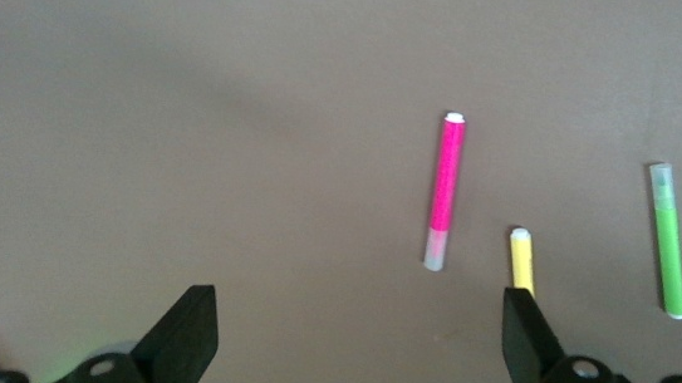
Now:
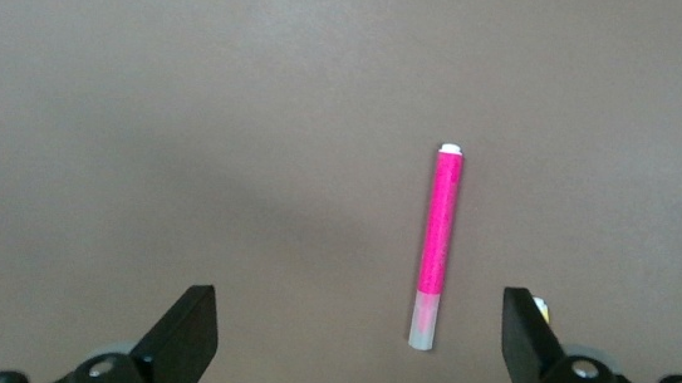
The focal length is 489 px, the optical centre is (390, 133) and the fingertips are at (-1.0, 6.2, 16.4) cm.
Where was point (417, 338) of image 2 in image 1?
[431, 262]
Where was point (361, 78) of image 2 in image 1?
[373, 54]
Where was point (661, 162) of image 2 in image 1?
[624, 120]
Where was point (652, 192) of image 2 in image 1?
[615, 144]
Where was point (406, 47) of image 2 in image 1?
[413, 24]
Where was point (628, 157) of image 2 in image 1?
[599, 117]
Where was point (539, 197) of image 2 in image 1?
[526, 151]
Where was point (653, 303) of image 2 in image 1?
[610, 230]
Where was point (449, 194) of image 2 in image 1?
[454, 155]
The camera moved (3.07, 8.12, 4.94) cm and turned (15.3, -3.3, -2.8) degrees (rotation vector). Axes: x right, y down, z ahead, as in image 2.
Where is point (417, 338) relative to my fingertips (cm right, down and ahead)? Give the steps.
In image 1: (431, 262)
Lens distortion: small
Corrected for the turn = (431, 262) rotated by (-15.3, 3.3, 2.8) degrees = (456, 421)
Parallax in y = 421 − 338 = 83 px
Pixels from centre = 421 − 133 = 288 px
Depth = (focal length × move down − pixels from centre × move ahead) / parallax = (489 × 8.12 − 288 × 4.94) / 83 = (3970.68 − 1422.72) / 83 = 2547.96 / 83 = 30.7 cm
Right of the camera = (x − centre x) × depth / focal length = (417 − 390) × 30.7 / 489 = 1.7 cm
Down from the camera = (y − centre y) × depth / focal length = (338 − 133) × 30.7 / 489 = 12.9 cm
From the fingertips = (right, down, depth) − fingertips = (1.7, 12.9, 30.7) − (-1.0, 6.2, 16.4) = (2.7, 6.7, 14.3) cm
Between the fingers? no
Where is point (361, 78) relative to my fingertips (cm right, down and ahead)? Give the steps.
In image 1: (373, 54)
Lens distortion: small
Corrected for the turn = (373, 54) rotated by (-15.3, 3.3, 2.8) degrees = (402, 185)
Parallax in y = 185 − 78 = 107 px
Pixels from centre = 185 − 133 = 52 px
Depth = (focal length × move down − pixels from centre × move ahead) / parallax = (489 × 8.12 − 52 × 4.94) / 107 = (3970.68 − 256.88) / 107 = 3713.8 / 107 = 34.7 cm
Right of the camera = (x − centre x) × depth / focal length = (361 − 390) × 34.7 / 489 = -2.1 cm
Down from the camera = (y − centre y) × depth / focal length = (78 − 133) × 34.7 / 489 = -3.9 cm
From the fingertips = (right, down, depth) − fingertips = (-2.1, -3.9, 34.7) − (-1.0, 6.2, 16.4) = (-1.1, -10.1, 18.3) cm
Between the fingers? no
